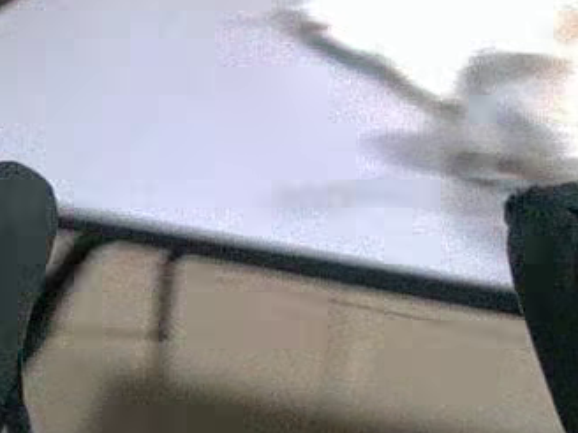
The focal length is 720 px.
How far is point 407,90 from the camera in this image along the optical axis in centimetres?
47.0

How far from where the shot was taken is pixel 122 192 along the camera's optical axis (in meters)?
0.36

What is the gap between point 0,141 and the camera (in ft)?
1.26

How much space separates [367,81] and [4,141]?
0.768 feet

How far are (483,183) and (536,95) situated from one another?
0.171 feet

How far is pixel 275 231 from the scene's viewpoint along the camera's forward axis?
1.122ft

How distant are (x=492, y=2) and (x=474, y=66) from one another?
0.539 ft

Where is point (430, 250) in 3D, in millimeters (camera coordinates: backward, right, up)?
(-340, 64, -15)

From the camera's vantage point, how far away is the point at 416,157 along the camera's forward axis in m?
0.40

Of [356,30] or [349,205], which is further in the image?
[356,30]

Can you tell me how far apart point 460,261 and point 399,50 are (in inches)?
7.62

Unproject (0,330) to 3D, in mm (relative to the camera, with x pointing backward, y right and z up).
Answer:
(-78, -32, -13)

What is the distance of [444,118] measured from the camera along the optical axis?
440 mm

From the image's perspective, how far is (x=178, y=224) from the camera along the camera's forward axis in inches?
13.39

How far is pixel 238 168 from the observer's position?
382 mm

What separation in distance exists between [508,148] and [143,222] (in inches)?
7.57

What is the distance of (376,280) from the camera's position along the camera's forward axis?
33.9cm

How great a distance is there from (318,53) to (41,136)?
0.690 ft

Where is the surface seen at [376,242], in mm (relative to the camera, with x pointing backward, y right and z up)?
(-343, 40, -11)
